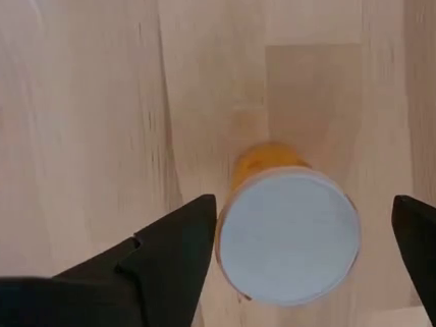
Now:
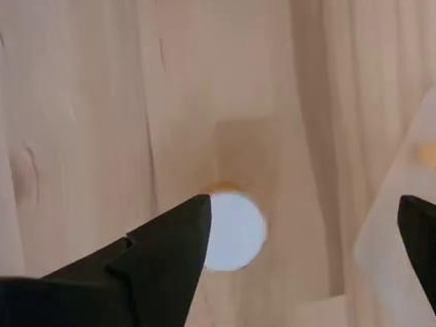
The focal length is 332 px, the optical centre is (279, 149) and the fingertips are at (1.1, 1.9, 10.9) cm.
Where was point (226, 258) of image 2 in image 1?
[288, 273]
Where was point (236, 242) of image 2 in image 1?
[305, 247]
